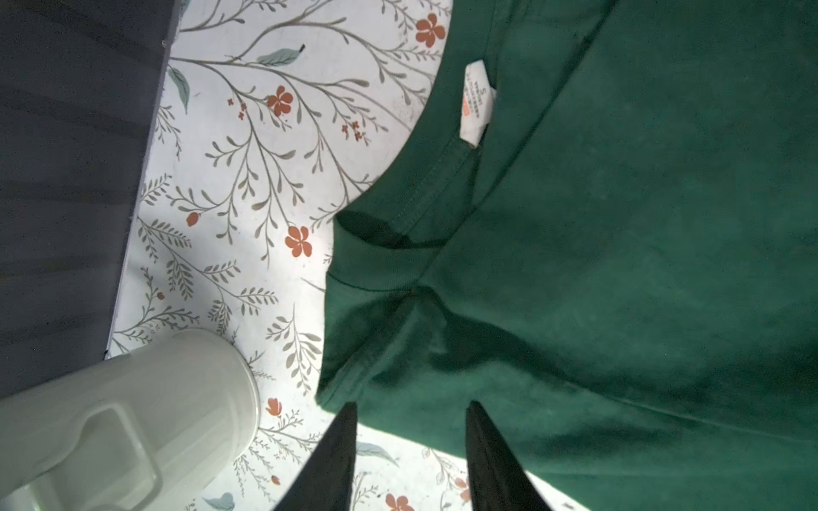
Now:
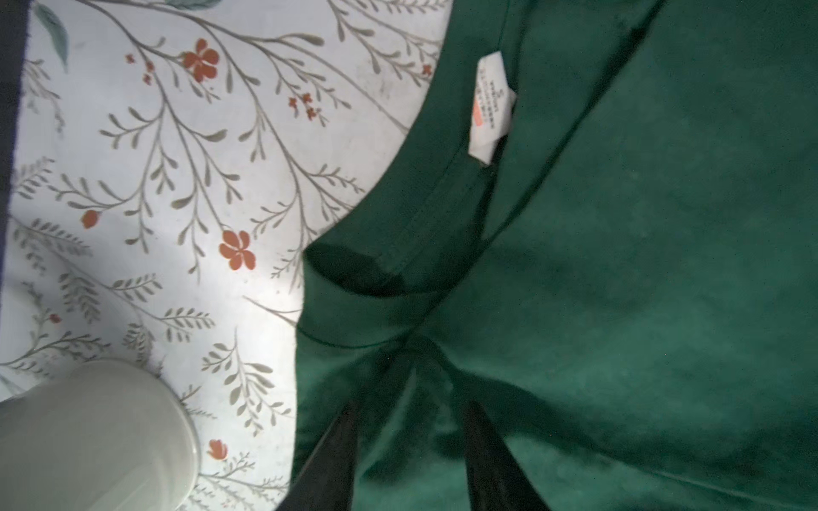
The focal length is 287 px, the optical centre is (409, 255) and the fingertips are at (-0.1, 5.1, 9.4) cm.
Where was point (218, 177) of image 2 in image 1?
[287, 185]
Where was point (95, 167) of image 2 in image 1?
[199, 181]
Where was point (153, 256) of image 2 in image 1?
[236, 246]
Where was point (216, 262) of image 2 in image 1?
[282, 251]
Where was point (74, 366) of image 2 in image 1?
[171, 334]
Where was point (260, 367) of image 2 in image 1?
[311, 336]
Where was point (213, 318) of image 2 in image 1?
[277, 296]
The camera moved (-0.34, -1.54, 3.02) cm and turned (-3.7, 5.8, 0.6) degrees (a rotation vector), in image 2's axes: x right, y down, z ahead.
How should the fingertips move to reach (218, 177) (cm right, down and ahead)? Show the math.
Match in image 1: (287, 185)
Lens distortion: small
Corrected for the turn = (287, 185) rotated by (3.7, -5.8, -0.6) degrees = (247, 162)
Disparity in x = 247 − 218 = 29 px
Pixels from centre = 247 − 409 = -162 px
Depth = (focal length × move right − pixels from centre × move ahead) / disparity = (287 × (-0.34) − (-162) × 3.02) / 29 = (-97.58 − (-489.24)) / 29 = 391.66 / 29 = 13.5 cm
Right of the camera ≈ -9.0 cm
Down from the camera ≈ -3.4 cm
From the fingertips = (right, down, depth) − fingertips = (-9.0, -3.4, 13.5) − (-0.1, 5.1, 9.4) = (-8.9, -8.5, 4.1) cm
Is that point where the fingertips would close? no
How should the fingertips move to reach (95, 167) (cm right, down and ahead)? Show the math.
Match in image 1: (199, 181)
Lens distortion: small
Corrected for the turn = (199, 181) rotated by (3.7, -5.8, -0.6) degrees = (145, 156)
Disparity in x = 145 − 95 = 50 px
Pixels from centre = 145 − 409 = -264 px
Depth = (focal length × move right − pixels from centre × move ahead) / disparity = (287 × (-0.34) − (-264) × 3.02) / 50 = (-97.58 − (-797.28)) / 50 = 699.7 / 50 = 14.0 cm
Right of the camera ≈ -15.4 cm
Down from the camera ≈ -4.0 cm
From the fingertips = (right, down, depth) − fingertips = (-15.4, -4.0, 14.0) − (-0.1, 5.1, 9.4) = (-15.3, -9.1, 4.6) cm
Is that point where the fingertips would close? no
